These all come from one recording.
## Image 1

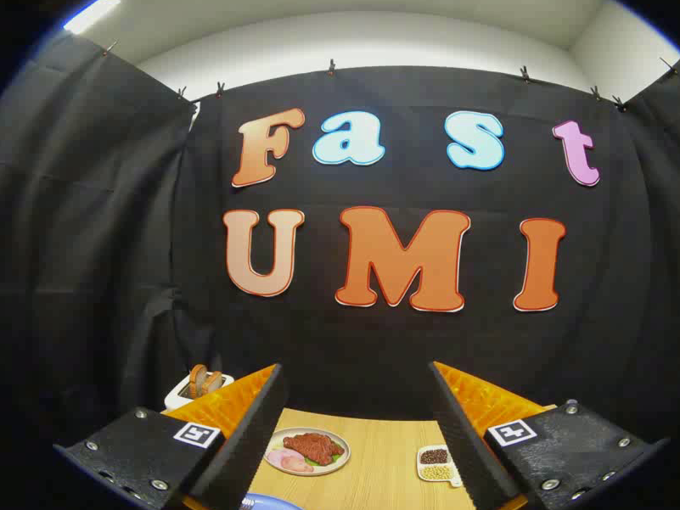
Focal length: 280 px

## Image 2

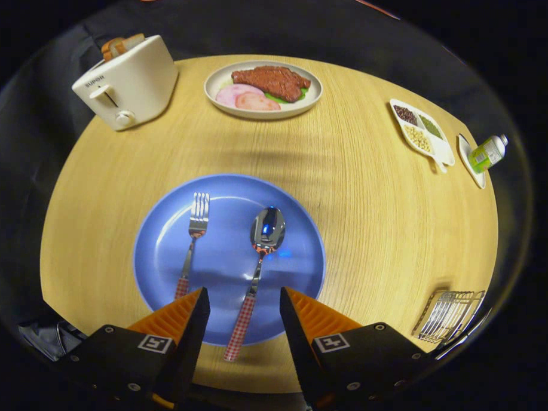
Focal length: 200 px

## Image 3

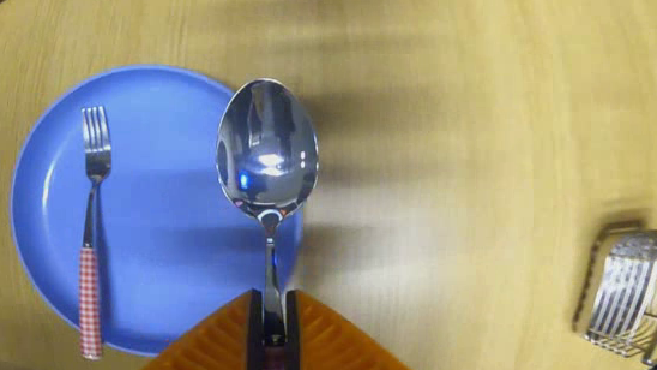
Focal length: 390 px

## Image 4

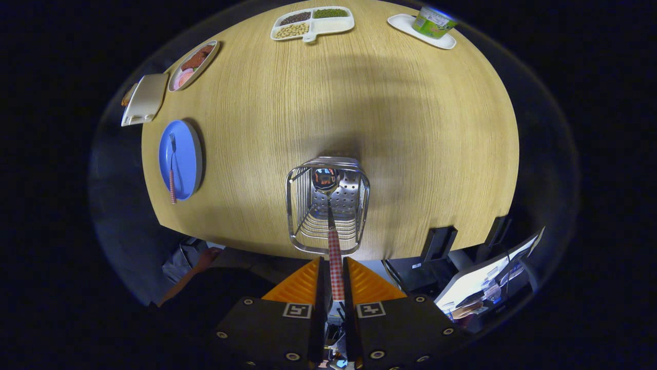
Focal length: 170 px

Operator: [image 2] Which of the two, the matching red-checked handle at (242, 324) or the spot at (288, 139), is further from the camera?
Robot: the spot at (288, 139)
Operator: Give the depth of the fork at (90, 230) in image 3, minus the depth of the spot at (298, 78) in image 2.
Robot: -5.6cm
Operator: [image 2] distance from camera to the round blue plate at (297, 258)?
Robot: approximately 20.4cm
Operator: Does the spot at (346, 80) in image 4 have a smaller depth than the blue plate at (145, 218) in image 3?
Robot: yes
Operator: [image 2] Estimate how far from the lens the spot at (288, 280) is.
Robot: approximately 19.8cm
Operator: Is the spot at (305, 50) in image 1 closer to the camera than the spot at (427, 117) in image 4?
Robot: no
